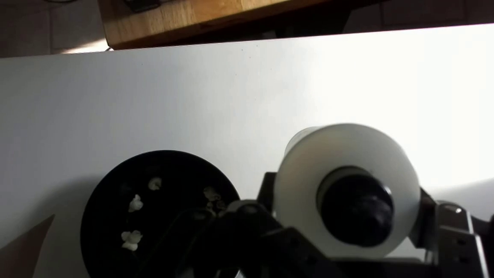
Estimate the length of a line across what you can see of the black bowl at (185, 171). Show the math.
Physical span ≈ 17.0 cm
Edge pixels: (84, 261), (204, 160)
Span in pixels = √((204 - 84)² + (261 - 160)²) = 157 px
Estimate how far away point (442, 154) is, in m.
0.40
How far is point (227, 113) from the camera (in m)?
0.40
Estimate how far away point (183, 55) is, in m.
0.41
